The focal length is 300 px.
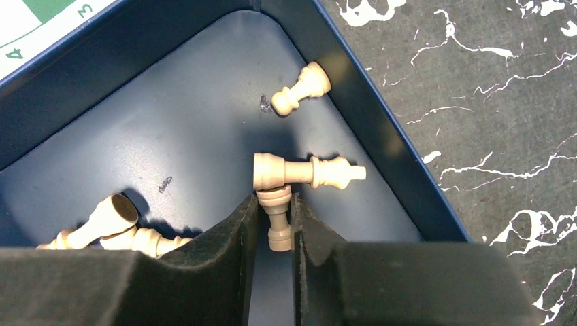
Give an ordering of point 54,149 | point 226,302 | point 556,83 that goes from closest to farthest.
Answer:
point 226,302, point 54,149, point 556,83

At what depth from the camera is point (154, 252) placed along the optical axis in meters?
0.137

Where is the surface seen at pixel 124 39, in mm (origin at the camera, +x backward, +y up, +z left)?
(-105, 46, 59)

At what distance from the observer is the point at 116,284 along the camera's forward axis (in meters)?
0.033

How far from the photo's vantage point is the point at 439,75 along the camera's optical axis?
0.521 ft

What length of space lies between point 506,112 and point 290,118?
4.86 inches

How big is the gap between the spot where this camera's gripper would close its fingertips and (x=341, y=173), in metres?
0.037

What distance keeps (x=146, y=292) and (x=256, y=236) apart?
10.8 centimetres

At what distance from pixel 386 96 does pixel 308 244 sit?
10.6 centimetres

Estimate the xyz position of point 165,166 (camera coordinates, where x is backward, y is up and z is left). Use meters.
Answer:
(-0.146, 0.000, 0.062)

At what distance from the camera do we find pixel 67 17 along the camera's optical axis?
13.6cm

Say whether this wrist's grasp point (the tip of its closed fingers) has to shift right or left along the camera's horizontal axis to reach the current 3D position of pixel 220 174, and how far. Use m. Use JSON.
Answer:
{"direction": "left", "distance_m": 0.027}

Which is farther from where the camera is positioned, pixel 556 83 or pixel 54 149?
pixel 556 83

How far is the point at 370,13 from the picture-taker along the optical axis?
152 millimetres

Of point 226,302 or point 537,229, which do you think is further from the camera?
point 537,229

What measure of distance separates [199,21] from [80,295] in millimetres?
129

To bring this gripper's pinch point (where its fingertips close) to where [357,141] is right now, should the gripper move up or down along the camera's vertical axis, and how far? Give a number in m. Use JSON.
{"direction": "up", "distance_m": 0.030}

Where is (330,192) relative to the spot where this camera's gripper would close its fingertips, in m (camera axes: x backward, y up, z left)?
(-0.007, 0.004, -0.030)

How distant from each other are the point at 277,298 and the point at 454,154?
12.6 centimetres

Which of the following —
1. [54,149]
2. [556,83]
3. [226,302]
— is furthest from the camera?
[556,83]

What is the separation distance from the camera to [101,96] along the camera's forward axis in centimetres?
13.5

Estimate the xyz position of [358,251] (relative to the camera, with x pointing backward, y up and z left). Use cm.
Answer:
(-3.4, -1.0, -0.8)

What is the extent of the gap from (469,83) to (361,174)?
82 millimetres

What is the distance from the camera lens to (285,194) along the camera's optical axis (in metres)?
0.139

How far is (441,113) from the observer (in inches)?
6.33

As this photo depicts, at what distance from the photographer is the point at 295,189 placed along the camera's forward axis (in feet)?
0.505

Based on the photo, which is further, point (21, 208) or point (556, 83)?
point (556, 83)
